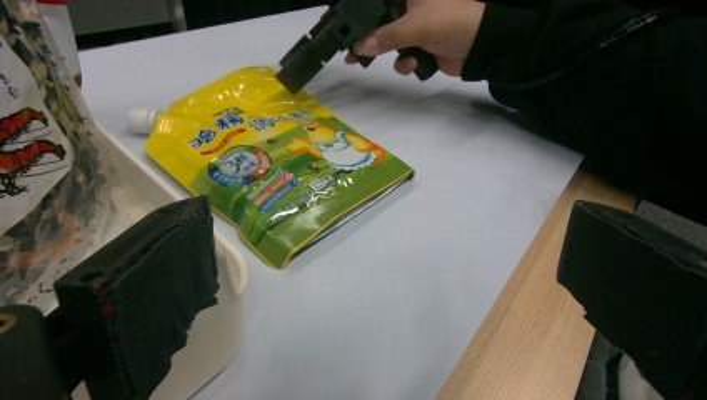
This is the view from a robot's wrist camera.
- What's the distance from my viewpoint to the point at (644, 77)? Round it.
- 28 centimeters
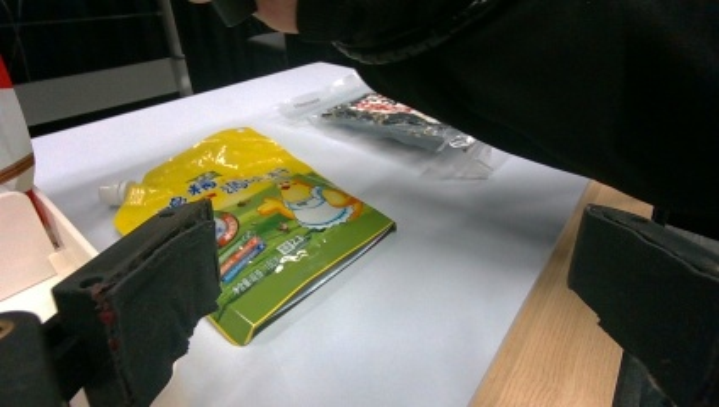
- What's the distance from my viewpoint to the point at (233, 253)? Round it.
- 22 centimeters
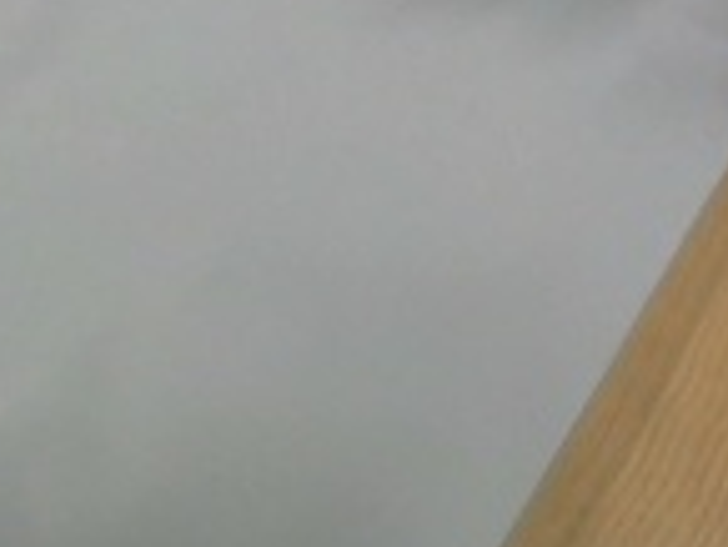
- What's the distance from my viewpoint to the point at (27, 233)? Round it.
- 20 centimeters
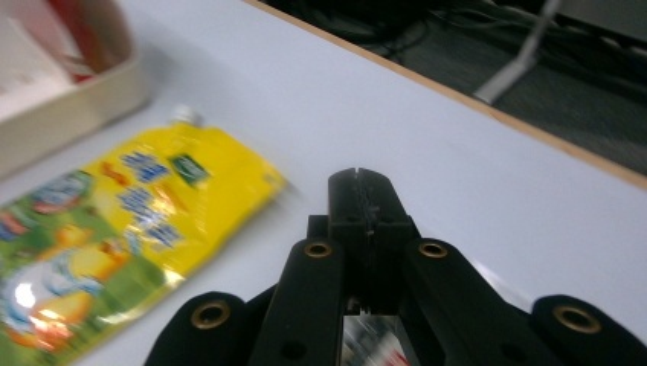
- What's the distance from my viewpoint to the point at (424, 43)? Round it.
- 160 centimeters
